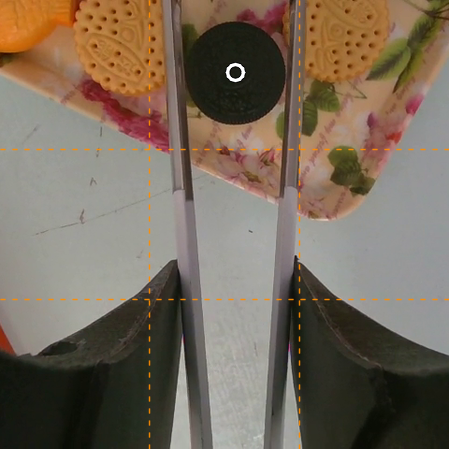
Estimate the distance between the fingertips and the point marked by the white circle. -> 9.3 cm.
